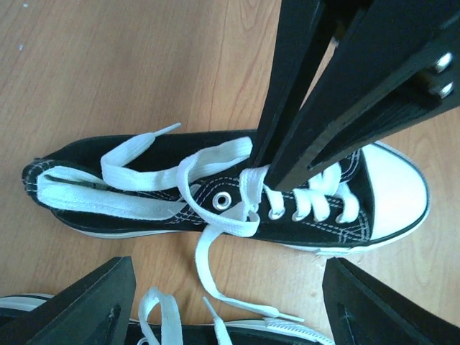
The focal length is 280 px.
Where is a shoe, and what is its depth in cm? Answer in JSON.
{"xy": [118, 186], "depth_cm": 13.5}
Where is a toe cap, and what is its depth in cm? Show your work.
Position in the image: (399, 188)
Edges: (394, 150), (401, 229)
Span in pixels = sqrt((401 - 394)^2 + (229 - 150)^2) = 79 px
Actual span ≈ 5.6 cm
Depth = focal length * actual span / span in pixels = 280 * 5.6 / 79 = 19.8 cm
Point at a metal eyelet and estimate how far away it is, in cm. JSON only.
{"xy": [223, 199], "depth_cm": 14.6}
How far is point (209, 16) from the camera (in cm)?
24.0
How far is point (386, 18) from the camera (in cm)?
6.4
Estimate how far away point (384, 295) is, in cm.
6.7
